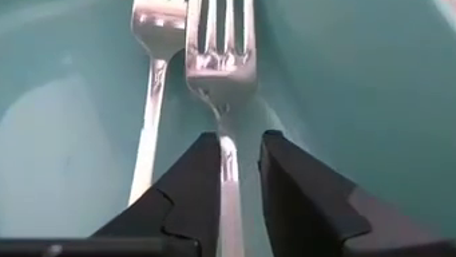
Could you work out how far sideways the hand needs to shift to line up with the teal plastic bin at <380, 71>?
Right: 3.8 cm.

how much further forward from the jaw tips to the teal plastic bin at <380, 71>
~1.6 cm.

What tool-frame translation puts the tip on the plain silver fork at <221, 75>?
Left: 0.5 cm, up: 0.7 cm and forward: 3.2 cm.

